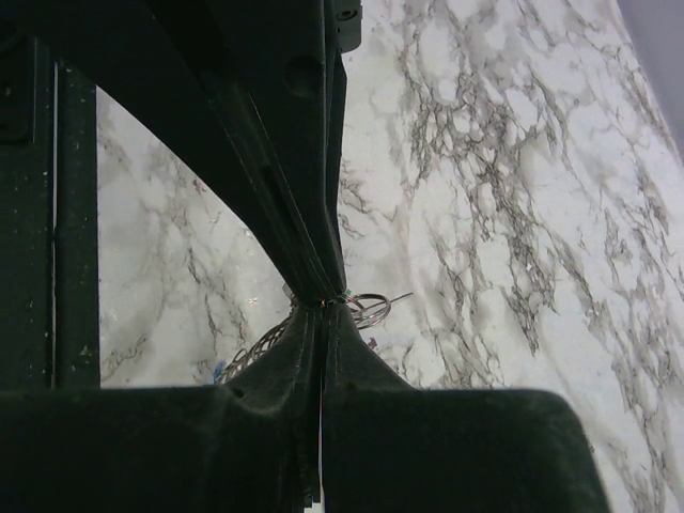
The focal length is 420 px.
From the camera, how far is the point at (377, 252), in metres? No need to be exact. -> 0.39m.
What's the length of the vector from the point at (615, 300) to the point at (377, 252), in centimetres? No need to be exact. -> 29cm.
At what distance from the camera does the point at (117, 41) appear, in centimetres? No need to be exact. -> 7cm.
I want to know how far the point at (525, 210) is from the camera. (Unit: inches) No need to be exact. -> 18in.
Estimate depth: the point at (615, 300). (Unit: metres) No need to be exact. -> 0.46m.
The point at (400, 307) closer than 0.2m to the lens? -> No.
